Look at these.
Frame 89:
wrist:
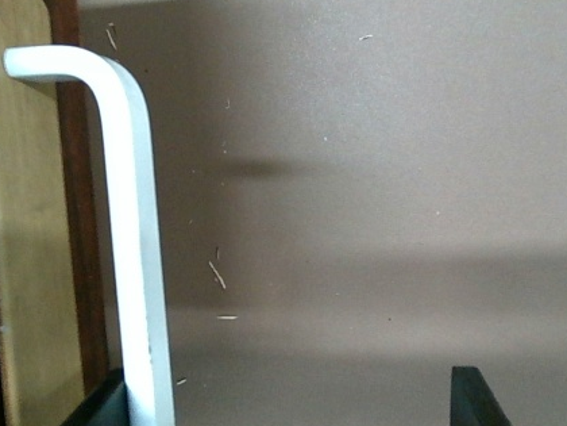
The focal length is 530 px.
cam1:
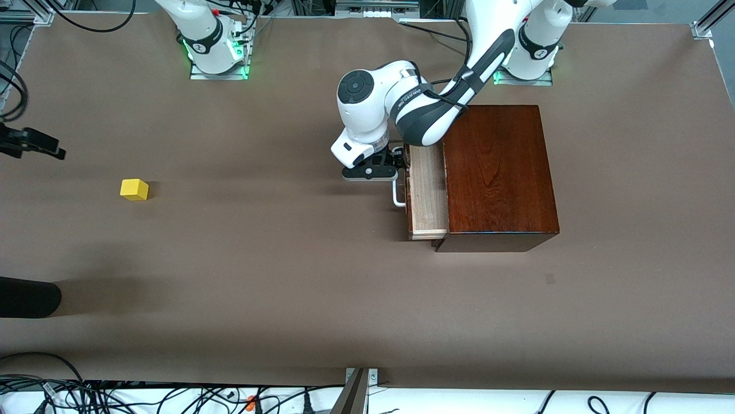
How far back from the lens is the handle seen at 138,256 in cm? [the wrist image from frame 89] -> 13.6 cm
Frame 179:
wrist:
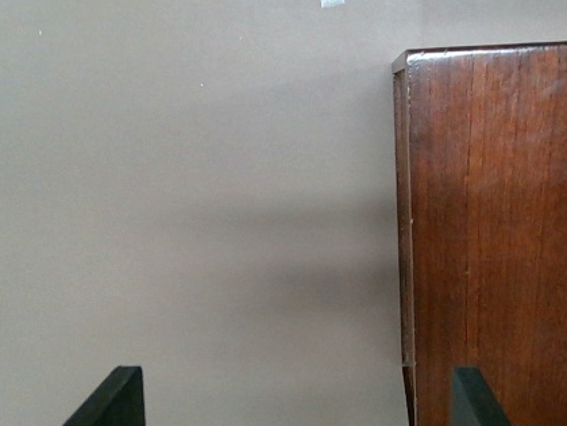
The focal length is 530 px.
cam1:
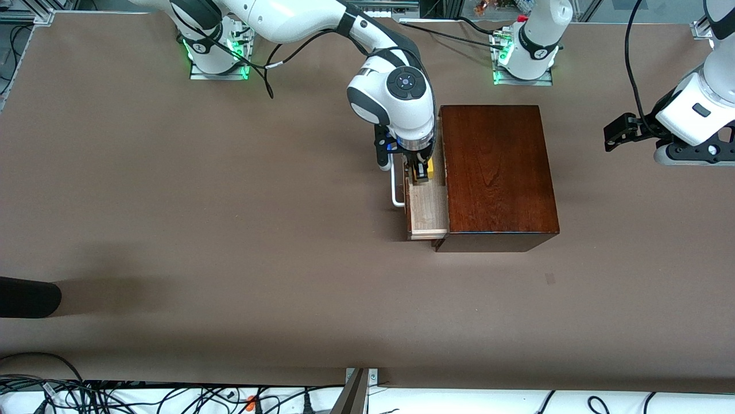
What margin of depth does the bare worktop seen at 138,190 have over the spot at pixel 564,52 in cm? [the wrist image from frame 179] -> 28.6 cm
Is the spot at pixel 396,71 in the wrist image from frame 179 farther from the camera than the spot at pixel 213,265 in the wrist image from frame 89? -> yes
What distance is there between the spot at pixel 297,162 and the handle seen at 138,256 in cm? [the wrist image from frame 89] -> 15.1 cm
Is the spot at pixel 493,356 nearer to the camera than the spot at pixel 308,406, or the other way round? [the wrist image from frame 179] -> the spot at pixel 493,356
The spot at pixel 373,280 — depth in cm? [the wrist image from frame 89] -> 27.5 cm
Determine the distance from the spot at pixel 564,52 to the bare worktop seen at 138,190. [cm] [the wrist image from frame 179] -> 44.9 cm
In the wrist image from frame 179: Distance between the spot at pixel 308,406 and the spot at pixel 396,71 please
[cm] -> 39.8 cm
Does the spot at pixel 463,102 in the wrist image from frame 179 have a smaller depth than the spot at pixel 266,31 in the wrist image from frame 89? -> no
